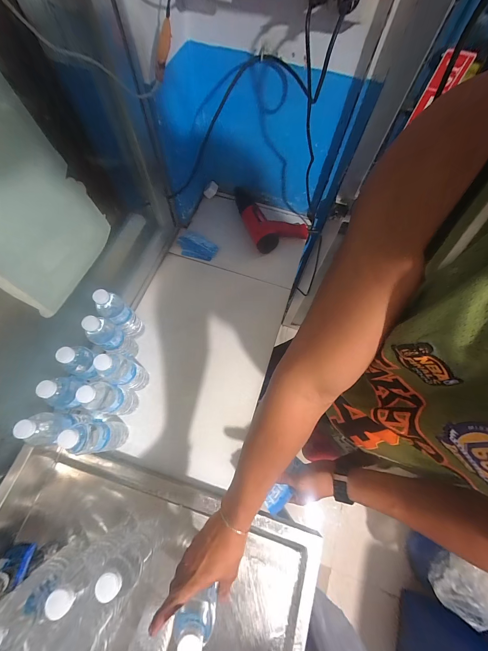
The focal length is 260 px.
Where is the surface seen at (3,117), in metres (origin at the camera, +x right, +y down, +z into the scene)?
(-0.319, -0.276, 0.342)

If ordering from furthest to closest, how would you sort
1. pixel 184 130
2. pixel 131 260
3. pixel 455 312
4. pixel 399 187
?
pixel 131 260 > pixel 184 130 > pixel 399 187 > pixel 455 312

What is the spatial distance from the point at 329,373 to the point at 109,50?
705mm

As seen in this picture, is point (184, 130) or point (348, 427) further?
point (184, 130)

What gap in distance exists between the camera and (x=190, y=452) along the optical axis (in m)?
0.63

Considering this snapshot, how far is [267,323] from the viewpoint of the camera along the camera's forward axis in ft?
2.54

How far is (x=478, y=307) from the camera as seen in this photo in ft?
0.63

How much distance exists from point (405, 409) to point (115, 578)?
0.45 meters

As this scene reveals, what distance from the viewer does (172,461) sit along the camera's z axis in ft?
2.03

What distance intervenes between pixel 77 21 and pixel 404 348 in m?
0.77

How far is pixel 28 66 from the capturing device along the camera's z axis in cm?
68.9

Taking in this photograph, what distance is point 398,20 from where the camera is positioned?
1.470 ft

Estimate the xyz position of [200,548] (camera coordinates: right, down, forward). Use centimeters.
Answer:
(-6.8, 34.5, 40.0)

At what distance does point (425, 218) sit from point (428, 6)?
443mm

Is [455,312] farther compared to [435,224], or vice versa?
[435,224]

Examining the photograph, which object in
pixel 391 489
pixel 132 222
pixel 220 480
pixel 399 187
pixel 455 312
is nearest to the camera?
pixel 455 312

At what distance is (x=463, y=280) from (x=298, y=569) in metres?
0.64

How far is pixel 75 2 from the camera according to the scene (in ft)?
1.43

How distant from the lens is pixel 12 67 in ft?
2.34

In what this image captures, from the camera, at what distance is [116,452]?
0.61 metres

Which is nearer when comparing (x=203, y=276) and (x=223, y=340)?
(x=223, y=340)

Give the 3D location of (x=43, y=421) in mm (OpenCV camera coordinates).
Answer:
(-394, 189, 507)

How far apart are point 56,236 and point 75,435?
1.172 feet
